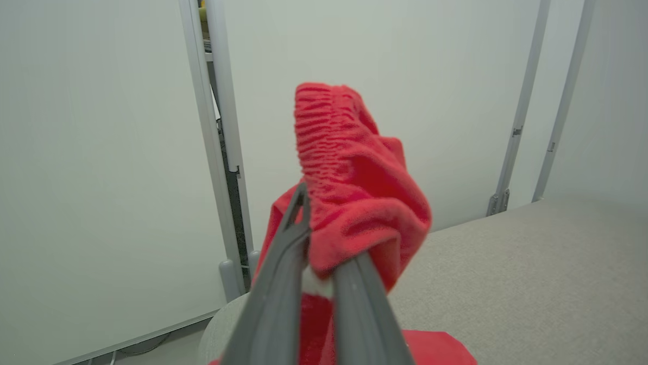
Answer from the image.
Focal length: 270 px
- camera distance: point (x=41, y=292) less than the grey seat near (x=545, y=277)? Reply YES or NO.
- NO
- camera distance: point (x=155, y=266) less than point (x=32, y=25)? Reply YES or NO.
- NO
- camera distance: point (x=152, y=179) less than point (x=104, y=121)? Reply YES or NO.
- NO
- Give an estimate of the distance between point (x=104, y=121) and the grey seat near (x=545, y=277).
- A string stretched from point (x=104, y=121) to the grey seat near (x=545, y=277) would measure 34.3in.
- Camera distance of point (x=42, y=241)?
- Relative to the camera, point (x=42, y=241) sits at a depth of 20.6in.
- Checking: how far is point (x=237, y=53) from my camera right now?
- Point (x=237, y=53) has a depth from the camera of 21.6in.
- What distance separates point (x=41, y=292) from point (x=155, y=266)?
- The segment joining point (x=41, y=292) and point (x=155, y=266) has a length of 9.3in.
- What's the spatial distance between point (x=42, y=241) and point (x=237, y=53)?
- The real-world distance between point (x=42, y=241) and point (x=237, y=53) is approximately 22.5in.
